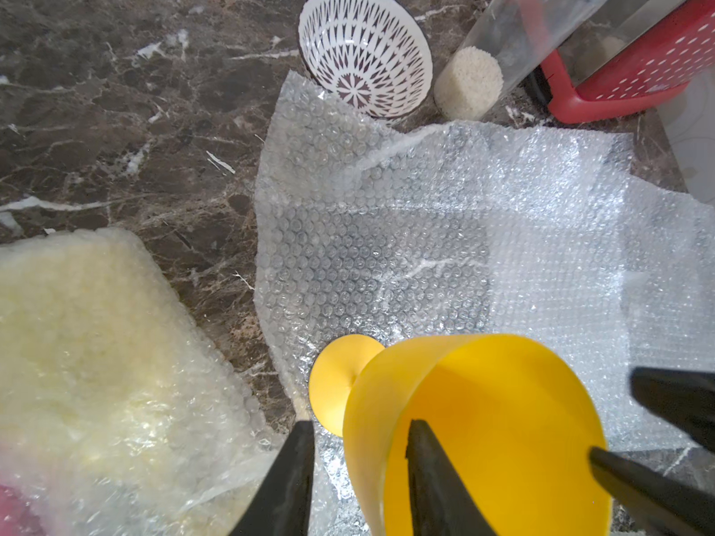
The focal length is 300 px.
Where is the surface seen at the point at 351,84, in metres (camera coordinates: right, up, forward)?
(-0.005, 0.161, 0.280)

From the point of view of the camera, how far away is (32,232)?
7.88 inches

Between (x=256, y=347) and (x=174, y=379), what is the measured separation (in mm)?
78

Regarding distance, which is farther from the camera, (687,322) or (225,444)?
(687,322)

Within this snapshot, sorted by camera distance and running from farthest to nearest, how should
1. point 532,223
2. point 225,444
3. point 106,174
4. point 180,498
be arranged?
point 532,223 → point 106,174 → point 225,444 → point 180,498

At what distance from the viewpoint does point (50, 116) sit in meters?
0.214

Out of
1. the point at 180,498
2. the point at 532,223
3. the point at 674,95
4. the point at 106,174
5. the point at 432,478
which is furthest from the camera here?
the point at 674,95

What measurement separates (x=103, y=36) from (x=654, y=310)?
614 millimetres

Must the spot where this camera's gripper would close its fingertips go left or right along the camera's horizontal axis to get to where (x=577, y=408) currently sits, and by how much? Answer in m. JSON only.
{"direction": "right", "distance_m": 0.076}

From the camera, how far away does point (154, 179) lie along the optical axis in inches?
8.96

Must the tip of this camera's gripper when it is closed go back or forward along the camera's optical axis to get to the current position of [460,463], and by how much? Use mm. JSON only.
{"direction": "forward", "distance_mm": 43}

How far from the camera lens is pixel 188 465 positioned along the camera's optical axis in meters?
0.141

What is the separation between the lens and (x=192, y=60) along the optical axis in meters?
0.251

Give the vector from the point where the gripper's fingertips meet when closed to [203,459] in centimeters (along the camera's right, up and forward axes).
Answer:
(-7.5, -3.7, 5.1)

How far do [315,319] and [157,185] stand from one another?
15.3 centimetres

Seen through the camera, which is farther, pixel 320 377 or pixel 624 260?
pixel 624 260

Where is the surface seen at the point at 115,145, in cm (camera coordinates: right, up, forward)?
(-17.9, 8.5, 22.3)

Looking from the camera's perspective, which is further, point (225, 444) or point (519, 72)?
point (519, 72)

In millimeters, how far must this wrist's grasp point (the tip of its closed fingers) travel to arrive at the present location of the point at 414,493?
21

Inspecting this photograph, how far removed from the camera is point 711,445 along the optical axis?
8.7 centimetres

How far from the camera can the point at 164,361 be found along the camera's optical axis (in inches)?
6.05

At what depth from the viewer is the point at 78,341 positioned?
0.131m

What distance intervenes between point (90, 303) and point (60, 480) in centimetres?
6.8

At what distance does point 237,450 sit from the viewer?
16.0 cm

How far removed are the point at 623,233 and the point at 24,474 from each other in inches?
21.03

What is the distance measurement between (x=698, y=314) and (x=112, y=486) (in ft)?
1.968

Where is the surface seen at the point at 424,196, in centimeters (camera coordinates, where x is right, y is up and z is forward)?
(6.6, 6.6, 29.6)
